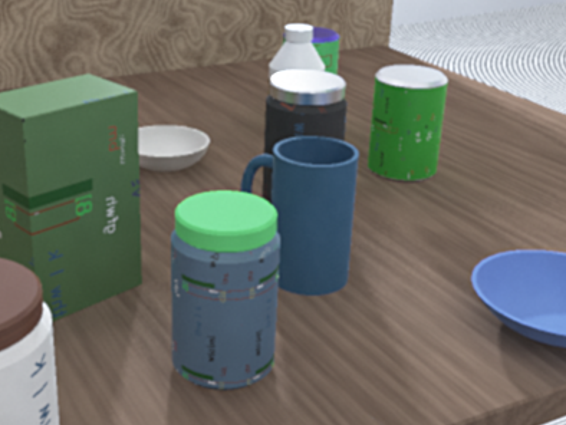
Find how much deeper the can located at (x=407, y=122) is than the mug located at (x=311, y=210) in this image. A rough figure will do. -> Around 22 cm deeper.
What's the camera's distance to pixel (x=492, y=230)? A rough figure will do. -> Around 83 cm.
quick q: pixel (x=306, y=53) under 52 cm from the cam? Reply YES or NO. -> NO.
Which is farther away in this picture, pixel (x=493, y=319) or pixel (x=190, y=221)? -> Farther: pixel (x=493, y=319)
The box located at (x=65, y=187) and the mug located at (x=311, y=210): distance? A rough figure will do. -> ~19 cm
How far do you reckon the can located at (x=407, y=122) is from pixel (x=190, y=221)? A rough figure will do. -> The distance is about 41 cm.
